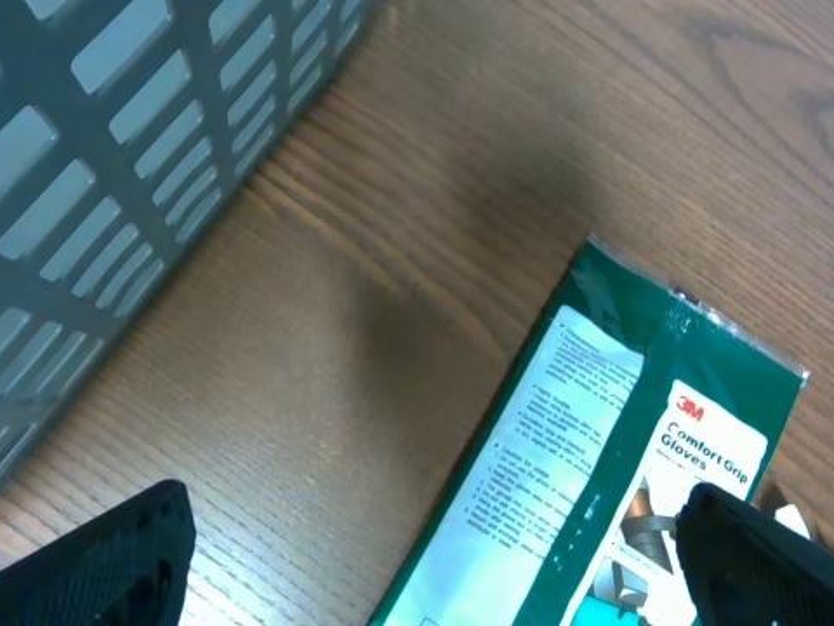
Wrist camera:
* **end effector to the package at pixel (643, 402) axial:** 162 millimeters
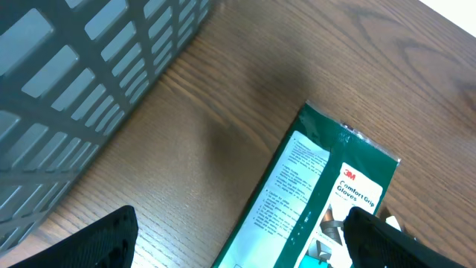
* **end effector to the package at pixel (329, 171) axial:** 163 millimeters
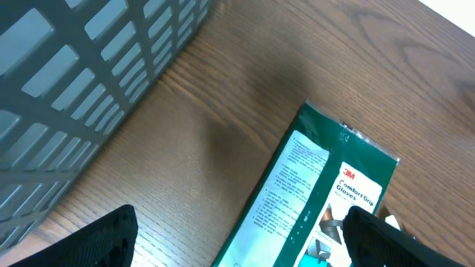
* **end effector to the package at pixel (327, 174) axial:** 159 millimeters
